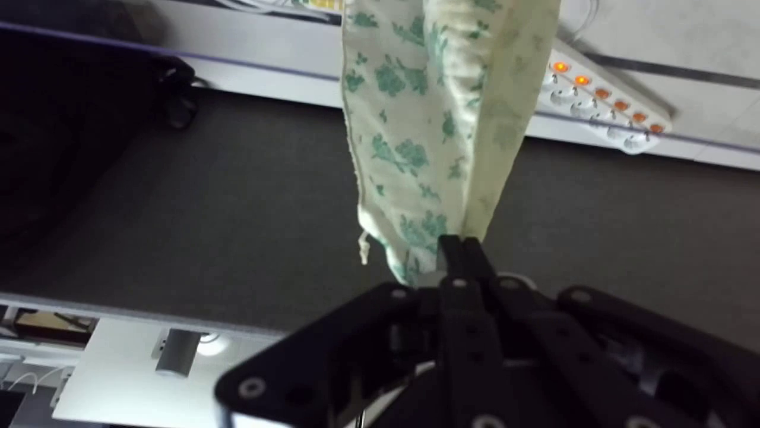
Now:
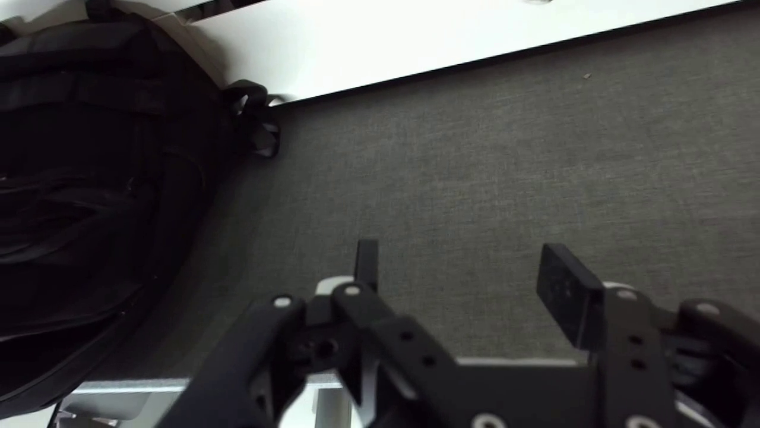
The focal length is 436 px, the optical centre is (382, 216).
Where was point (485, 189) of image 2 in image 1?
[352, 210]
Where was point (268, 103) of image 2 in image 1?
[191, 83]
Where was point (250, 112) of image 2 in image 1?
[172, 85]
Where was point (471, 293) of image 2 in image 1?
[321, 282]
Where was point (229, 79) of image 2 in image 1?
[162, 52]
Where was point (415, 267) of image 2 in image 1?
[285, 253]
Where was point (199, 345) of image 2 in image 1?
[75, 276]
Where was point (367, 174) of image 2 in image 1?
[265, 171]
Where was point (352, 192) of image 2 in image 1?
[248, 182]
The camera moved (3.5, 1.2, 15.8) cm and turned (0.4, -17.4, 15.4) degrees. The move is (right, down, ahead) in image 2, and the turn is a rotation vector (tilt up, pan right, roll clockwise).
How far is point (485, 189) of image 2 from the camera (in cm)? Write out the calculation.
Same point in image 1: (352, 210)
Lens distortion: small
Corrected for the turn = (352, 210) rotated by (-0.4, 17.4, -15.4) degrees = (485, 203)
Parallax in y = 203 - 189 = 14 px
Pixels from centre = 203 - 216 = -13 px
Depth = (focal length × move down - pixels from centre × move ahead) / parallax = (436 × 1.2 - (-13) × 15.8) / 14 = (523.2 - (-205.4)) / 14 = 728.6 / 14 = 52.0 cm
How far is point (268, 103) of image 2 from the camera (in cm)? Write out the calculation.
Same point in image 1: (191, 83)
Lens distortion: small
Corrected for the turn = (191, 83) rotated by (-0.4, 17.4, -15.4) degrees = (308, 132)
Parallax in x = 308 - 268 = 40 px
Pixels from centre = 308 - 382 = -74 px
Depth = (focal length × move right - pixels from centre × move ahead) / parallax = (436 × 3.5 - (-74) × 15.8) / 40 = (1526 - (-1169.2)) / 40 = 2695.2 / 40 = 67.4 cm
